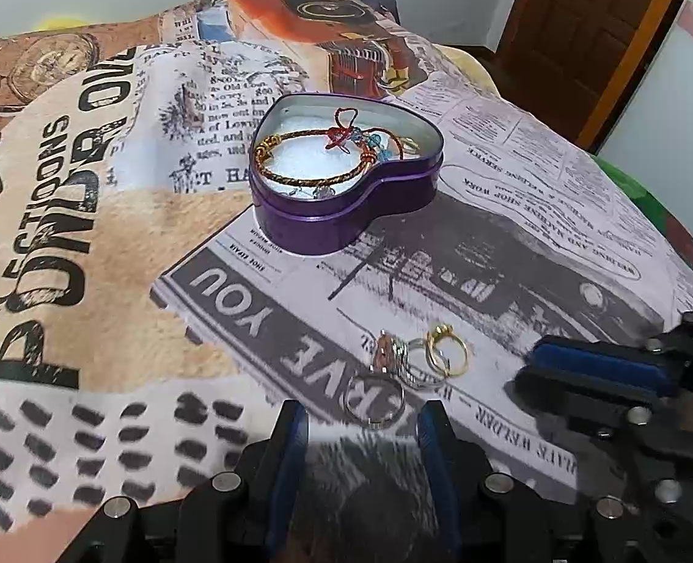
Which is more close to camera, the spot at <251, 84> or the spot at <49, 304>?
The spot at <49, 304>.
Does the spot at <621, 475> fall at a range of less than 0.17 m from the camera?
Yes.
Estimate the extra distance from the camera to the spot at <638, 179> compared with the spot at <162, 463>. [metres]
0.777 m.
